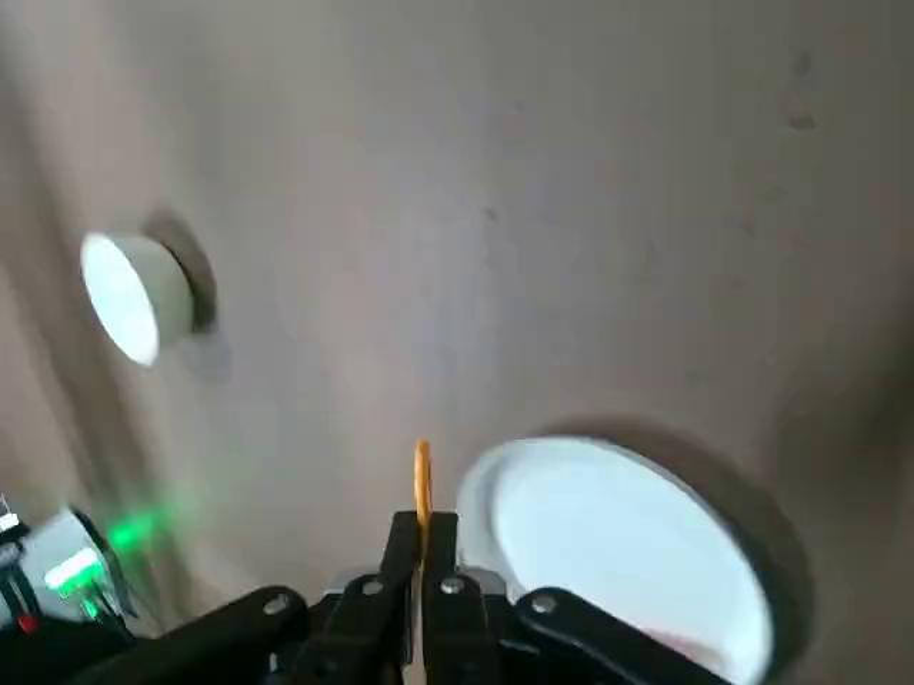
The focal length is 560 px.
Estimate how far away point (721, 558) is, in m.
0.273
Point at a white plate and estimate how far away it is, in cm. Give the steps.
Pixel: (576, 514)
Edge pixels: (463, 484), (765, 598)
Size in the image = sqrt((765 - 463)^2 + (598 - 484)^2) = 323 px
Actual size ≈ 17.5 cm
Depth = focal length * actual size / size in the image = 560 * 17.5 / 323 = 30.3 cm
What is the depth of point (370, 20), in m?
0.294
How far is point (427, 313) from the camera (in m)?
0.343
